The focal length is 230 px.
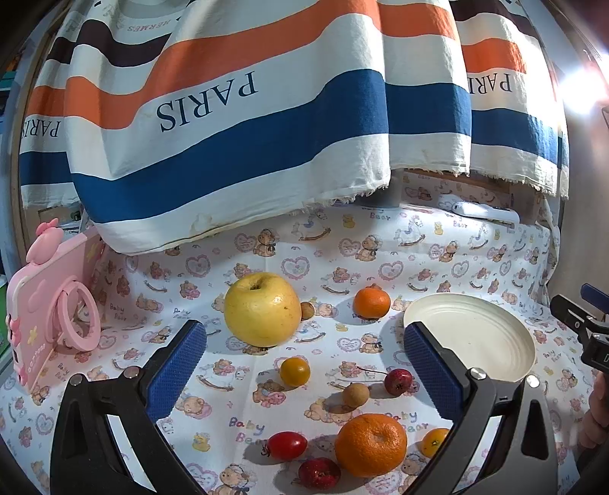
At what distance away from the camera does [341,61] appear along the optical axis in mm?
156

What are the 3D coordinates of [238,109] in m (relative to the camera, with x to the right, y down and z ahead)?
(-0.070, -0.156, 0.210)

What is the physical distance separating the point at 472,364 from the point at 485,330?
83 millimetres

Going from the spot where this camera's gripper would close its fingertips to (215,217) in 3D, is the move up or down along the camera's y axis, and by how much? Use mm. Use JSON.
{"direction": "up", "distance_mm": 73}

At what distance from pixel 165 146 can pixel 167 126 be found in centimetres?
2.3

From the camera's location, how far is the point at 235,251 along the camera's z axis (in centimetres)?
28.9

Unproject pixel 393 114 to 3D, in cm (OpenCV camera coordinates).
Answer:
(10.5, -16.3, 22.2)

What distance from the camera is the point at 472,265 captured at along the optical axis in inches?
12.29

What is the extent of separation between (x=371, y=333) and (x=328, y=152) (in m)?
0.216

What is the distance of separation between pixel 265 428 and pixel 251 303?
0.119 meters

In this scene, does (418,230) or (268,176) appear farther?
(418,230)

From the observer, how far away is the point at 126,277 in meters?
0.293

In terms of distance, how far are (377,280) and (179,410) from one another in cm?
28.7

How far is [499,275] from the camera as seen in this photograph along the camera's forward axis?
0.326 metres

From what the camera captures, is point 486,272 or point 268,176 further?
point 486,272

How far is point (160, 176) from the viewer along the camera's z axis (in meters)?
0.221

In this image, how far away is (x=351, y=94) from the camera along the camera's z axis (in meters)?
0.163

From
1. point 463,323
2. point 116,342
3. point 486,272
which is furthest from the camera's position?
point 486,272

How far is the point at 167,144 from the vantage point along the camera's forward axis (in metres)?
0.213

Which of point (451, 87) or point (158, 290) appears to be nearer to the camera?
point (451, 87)

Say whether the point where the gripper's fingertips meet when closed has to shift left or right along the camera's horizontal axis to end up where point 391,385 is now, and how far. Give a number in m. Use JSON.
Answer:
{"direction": "right", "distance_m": 0.080}

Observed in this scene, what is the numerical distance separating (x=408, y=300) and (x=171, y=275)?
1.153 ft

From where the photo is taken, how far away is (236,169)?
0.222m

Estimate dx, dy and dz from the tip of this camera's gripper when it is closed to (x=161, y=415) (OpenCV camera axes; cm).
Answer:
(-4.8, 2.1, -7.5)

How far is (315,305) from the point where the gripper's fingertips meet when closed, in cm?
19.6

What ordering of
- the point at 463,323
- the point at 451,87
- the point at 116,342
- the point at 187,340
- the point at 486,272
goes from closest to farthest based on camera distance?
the point at 187,340
the point at 451,87
the point at 116,342
the point at 463,323
the point at 486,272

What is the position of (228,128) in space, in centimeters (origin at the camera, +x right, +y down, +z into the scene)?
(-8.0, -13.5, 21.5)
